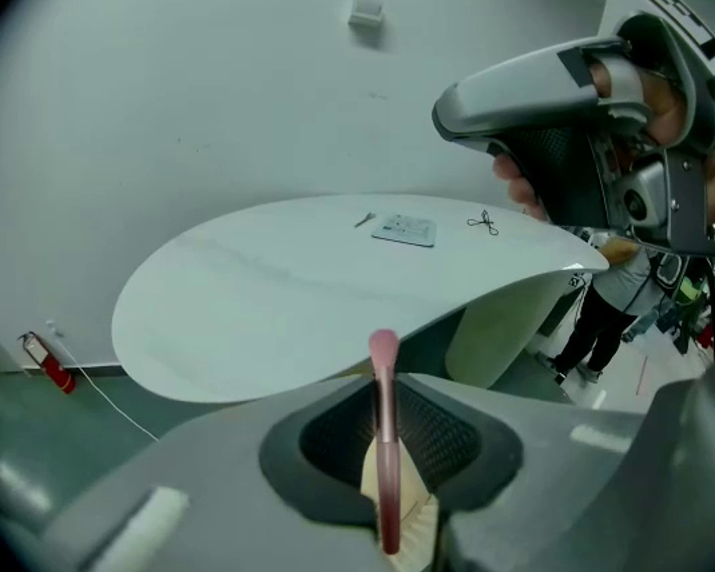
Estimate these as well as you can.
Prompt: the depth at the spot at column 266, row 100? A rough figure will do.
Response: About 396mm

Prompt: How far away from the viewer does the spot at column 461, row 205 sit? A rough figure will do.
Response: About 591mm

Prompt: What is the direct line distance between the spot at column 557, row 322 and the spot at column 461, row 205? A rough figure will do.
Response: About 1497mm

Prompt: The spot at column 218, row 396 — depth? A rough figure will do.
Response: About 132mm

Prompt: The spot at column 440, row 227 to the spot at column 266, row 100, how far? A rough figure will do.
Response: About 561mm

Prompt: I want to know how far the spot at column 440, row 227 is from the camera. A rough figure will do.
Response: About 404mm

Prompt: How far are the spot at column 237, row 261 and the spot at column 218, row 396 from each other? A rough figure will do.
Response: About 209mm

